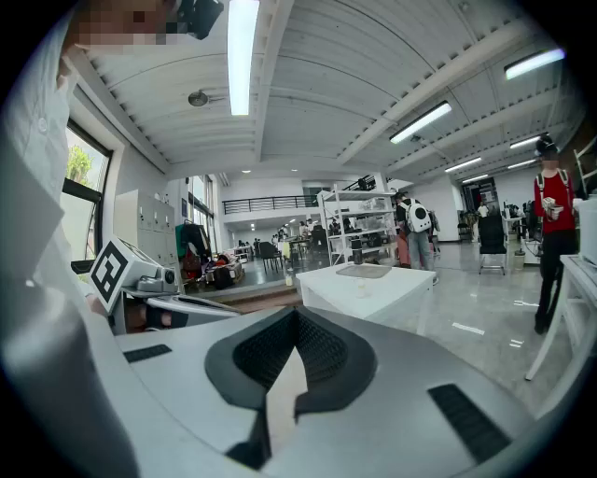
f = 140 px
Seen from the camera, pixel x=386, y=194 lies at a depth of 307 centimeters.
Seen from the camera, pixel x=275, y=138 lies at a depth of 233 centimeters.
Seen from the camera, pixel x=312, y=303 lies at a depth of 115 centimeters.
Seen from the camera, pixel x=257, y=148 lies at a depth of 225 centimeters.
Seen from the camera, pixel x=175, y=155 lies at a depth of 202 centimeters.
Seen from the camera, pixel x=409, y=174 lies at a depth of 419 centimeters.
